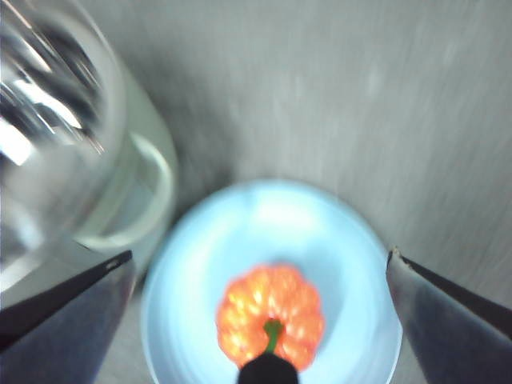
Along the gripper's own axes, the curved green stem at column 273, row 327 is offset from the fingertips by 7 mm right, 100 mm down and 77 mm forward.
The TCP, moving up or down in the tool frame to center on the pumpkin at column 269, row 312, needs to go 93 mm down.
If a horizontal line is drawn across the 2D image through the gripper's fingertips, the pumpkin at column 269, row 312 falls below it.
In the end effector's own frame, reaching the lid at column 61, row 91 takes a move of 181 mm left, 38 mm up and 223 mm forward.
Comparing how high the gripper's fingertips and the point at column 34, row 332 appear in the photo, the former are higher.
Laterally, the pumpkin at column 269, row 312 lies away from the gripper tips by 5 mm right.
